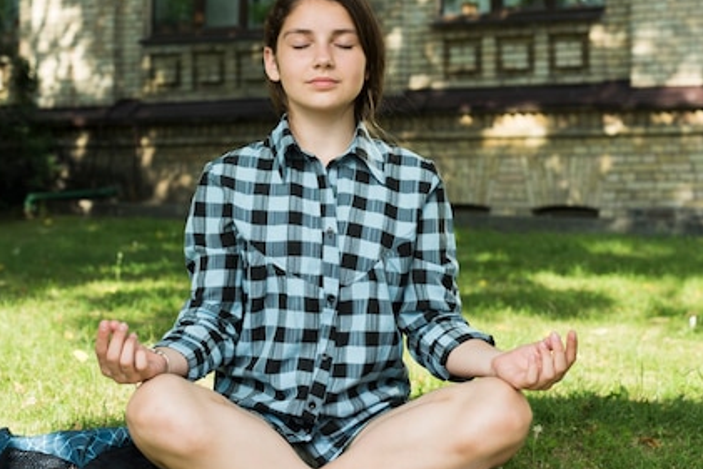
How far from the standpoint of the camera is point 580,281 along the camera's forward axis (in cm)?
871

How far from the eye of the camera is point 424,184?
11.9ft

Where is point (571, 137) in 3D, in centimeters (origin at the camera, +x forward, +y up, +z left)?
(1376, 100, -227)

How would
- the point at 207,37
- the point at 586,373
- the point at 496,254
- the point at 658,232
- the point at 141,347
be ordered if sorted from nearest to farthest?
the point at 141,347, the point at 586,373, the point at 496,254, the point at 658,232, the point at 207,37

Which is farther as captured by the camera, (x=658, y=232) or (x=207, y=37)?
(x=207, y=37)

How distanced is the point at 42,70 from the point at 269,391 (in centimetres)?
1405

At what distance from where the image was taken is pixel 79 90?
16.6 metres

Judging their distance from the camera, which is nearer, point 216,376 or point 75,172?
point 216,376

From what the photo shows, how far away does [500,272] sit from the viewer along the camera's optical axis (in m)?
9.20

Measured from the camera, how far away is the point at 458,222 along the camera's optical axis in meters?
13.7

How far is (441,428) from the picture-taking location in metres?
3.25

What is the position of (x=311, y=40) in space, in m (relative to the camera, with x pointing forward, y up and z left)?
(3.55, 0.52, 0.11)

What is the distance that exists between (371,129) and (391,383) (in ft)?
2.36

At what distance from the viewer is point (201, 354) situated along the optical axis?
3364mm

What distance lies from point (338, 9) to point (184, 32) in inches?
513

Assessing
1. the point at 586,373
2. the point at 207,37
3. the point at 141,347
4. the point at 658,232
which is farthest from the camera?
the point at 207,37

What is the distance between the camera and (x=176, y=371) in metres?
3.28

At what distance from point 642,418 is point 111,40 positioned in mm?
12646

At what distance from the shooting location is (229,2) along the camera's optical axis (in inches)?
634

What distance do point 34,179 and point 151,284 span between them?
741 centimetres

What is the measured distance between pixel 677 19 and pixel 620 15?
0.65 meters

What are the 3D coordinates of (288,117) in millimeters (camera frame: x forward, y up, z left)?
(3670, 322, 175)

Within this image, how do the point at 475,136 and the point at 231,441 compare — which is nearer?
the point at 231,441
